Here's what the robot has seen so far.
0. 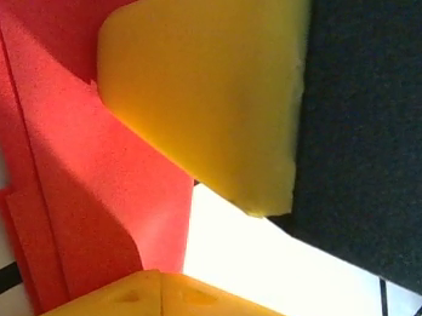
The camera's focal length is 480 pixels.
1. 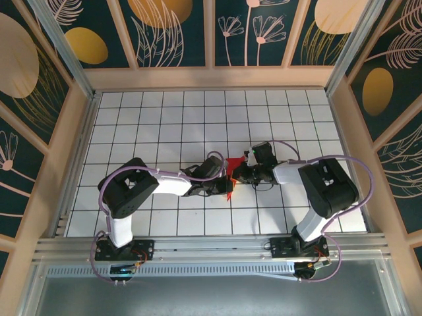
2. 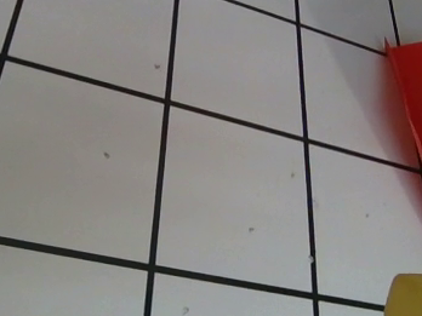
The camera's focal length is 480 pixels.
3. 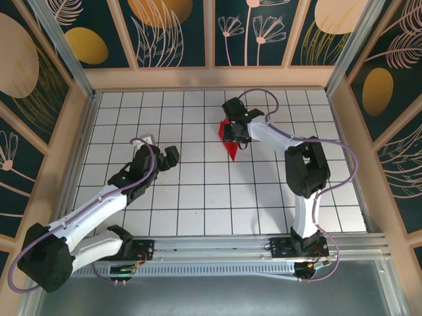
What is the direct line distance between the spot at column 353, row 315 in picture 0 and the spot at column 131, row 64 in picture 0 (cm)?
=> approx. 12.6 centimetres
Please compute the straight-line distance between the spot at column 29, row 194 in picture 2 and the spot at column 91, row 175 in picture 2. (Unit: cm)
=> approx. 3.4 centimetres
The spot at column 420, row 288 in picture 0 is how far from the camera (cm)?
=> approx. 6.2 centimetres
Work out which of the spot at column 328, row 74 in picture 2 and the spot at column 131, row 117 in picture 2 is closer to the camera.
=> the spot at column 131, row 117 in picture 2
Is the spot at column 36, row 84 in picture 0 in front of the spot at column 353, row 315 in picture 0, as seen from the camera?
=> yes
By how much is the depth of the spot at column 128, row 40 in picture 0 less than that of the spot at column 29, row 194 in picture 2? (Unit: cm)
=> 16.0 centimetres
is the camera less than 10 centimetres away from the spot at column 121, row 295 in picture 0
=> yes
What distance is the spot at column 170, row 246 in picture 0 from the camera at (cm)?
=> approx. 10.0 centimetres
